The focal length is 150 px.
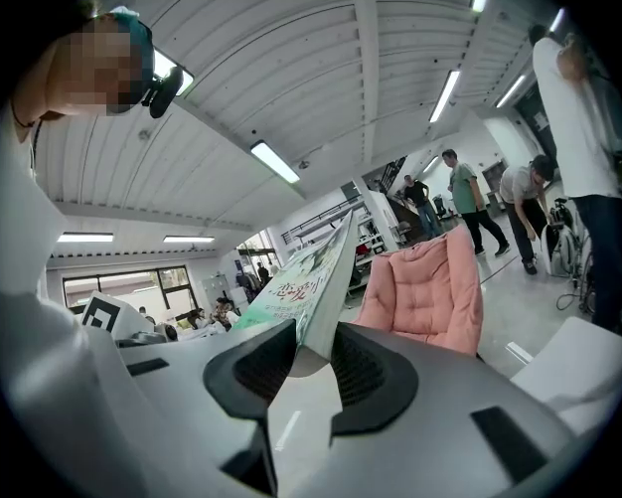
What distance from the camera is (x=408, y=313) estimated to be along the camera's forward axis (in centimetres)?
71.8

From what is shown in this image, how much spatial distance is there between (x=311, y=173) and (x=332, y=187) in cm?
81.2

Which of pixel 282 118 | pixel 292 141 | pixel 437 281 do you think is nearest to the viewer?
pixel 437 281

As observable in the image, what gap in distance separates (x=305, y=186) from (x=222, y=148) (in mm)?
2343

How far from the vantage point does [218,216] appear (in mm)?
3145

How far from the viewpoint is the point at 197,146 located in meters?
1.376

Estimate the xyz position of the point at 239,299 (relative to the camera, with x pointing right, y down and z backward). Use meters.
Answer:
(-2.362, 1.688, -4.526)

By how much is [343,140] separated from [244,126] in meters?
1.868

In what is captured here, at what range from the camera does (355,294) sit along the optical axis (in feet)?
10.131

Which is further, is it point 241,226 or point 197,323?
point 241,226

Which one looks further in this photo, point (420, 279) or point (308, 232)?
point (308, 232)

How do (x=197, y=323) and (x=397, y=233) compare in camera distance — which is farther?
(x=397, y=233)

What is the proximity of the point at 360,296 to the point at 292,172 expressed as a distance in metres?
2.711

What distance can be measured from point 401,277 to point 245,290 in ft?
17.129

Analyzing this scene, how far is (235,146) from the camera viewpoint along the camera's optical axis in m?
1.518

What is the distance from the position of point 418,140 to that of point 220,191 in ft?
16.593

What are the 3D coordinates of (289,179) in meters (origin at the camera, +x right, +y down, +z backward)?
(-0.384, -1.252, -2.508)

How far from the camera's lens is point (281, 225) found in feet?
14.965

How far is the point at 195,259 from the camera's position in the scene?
13.304 ft

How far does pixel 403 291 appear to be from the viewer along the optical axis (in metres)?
0.796

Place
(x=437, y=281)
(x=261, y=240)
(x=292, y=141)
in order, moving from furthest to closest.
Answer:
(x=261, y=240)
(x=292, y=141)
(x=437, y=281)

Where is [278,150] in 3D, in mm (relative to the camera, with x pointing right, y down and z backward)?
(-533, -1626, -2159)

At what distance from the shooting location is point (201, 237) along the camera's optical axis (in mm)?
2954
